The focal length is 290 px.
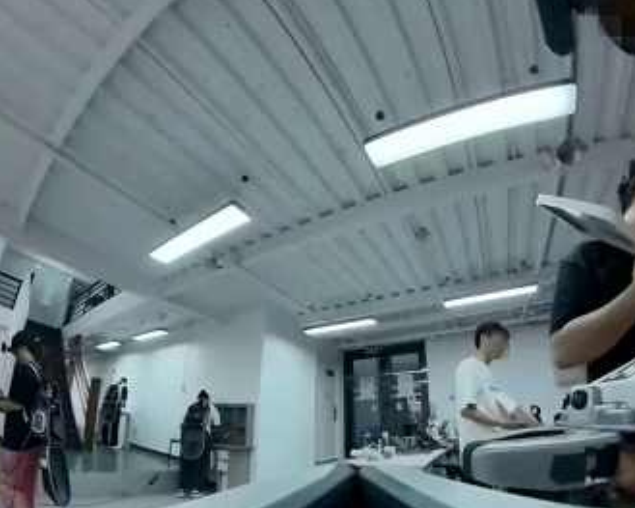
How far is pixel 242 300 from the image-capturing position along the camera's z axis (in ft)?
14.676

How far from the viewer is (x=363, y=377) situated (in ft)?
14.421

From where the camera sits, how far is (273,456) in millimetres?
3514

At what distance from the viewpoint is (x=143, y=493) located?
2.609 metres

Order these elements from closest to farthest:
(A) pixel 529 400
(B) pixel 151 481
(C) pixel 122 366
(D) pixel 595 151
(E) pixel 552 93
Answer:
(E) pixel 552 93
(D) pixel 595 151
(B) pixel 151 481
(A) pixel 529 400
(C) pixel 122 366

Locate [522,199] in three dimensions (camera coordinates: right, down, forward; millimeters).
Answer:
(1920, -606, 2446)

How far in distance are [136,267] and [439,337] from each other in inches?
182.15

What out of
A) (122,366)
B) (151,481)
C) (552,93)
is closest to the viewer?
(552,93)

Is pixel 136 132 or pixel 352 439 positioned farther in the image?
pixel 352 439

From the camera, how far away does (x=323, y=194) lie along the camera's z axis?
263.5 centimetres

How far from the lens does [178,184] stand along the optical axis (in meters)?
2.534

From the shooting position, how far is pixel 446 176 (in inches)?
92.22

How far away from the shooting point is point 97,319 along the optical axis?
517.6 cm

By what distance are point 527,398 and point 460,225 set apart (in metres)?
3.419

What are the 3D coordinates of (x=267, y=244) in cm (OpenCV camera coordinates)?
(-53.1, -10.8, 313.4)

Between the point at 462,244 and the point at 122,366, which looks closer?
the point at 462,244

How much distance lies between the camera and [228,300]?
14.734ft

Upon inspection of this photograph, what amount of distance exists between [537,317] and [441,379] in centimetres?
205.9

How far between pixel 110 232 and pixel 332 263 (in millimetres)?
2637

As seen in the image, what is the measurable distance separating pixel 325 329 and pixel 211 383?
6.659 ft

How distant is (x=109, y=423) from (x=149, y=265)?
12.230ft

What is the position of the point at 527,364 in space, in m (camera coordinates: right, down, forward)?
(3.574, 1.726, 3.919)

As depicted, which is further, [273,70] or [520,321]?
[520,321]
